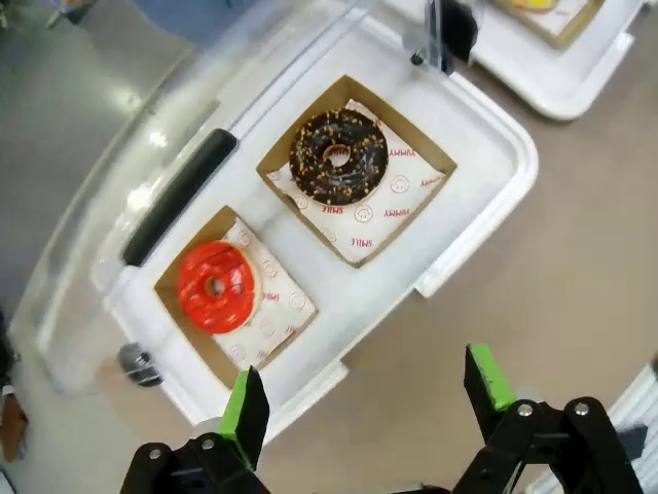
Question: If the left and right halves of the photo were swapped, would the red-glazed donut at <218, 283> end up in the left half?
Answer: No

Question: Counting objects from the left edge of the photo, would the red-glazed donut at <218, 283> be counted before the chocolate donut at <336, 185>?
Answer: Yes

